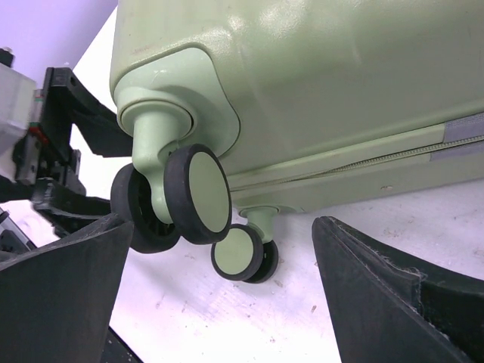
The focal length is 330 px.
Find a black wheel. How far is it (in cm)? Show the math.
Pixel: (156, 236)
Edges: (116, 176), (161, 251)
Size in the image = √((161 − 116)² + (251 − 176)²) = 87 px
Actual size ≈ 4.8 cm
Distance from the camera = focal length × actual size / size in the image = 330 × 4.8 / 87 = 18.2 cm
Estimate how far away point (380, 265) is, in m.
0.087
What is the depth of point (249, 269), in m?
0.308
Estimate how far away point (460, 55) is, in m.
0.147
